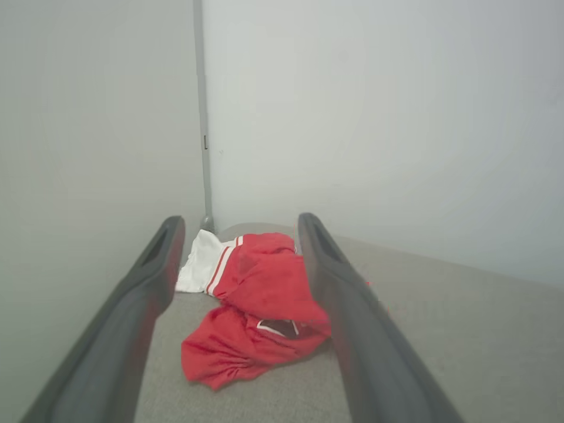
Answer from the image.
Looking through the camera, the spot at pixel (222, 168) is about 759 mm away.
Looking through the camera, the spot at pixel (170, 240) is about 89 mm away.
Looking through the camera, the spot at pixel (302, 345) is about 281 mm away.
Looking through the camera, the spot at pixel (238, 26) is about 600 mm away.
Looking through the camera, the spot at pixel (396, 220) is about 656 mm away.
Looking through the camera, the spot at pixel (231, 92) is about 667 mm away.
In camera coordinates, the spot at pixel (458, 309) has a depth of 374 mm.
